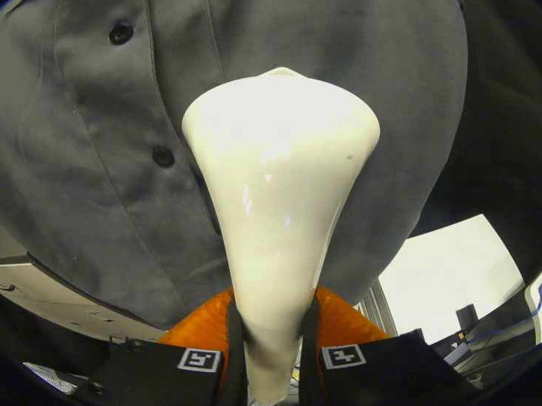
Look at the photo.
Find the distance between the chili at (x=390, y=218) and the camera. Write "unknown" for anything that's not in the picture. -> unknown
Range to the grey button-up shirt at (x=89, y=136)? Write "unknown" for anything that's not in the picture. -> 12.5 cm
